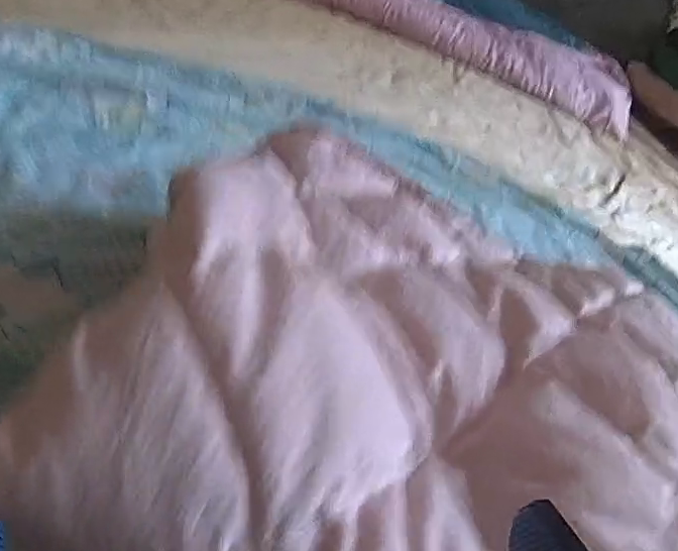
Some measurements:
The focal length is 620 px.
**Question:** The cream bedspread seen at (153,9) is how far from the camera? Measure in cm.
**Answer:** roughly 81.5 centimeters

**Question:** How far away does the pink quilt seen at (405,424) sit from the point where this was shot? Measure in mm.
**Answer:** roughly 173 millimeters

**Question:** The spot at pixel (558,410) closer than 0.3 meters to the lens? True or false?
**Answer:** true

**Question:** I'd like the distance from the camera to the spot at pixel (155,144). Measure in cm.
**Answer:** roughly 46.1 centimeters

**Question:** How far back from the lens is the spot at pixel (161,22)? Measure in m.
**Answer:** roughly 0.767 meters

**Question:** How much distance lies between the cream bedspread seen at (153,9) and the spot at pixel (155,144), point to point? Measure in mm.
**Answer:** roughly 470 millimeters

